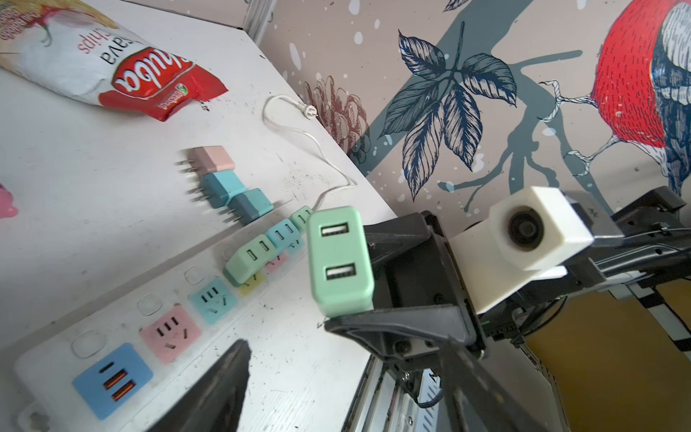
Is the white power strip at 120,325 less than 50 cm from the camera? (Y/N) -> Y
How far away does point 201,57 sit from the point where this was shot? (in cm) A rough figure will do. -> Estimated at 49 cm.
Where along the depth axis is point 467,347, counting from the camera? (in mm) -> It's roughly 149 mm from the lens.
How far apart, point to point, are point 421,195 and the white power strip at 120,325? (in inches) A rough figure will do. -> Looks like 25 in.
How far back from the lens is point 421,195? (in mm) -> Somewhere near 664 mm.
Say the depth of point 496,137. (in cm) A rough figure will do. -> Depth: 53 cm.
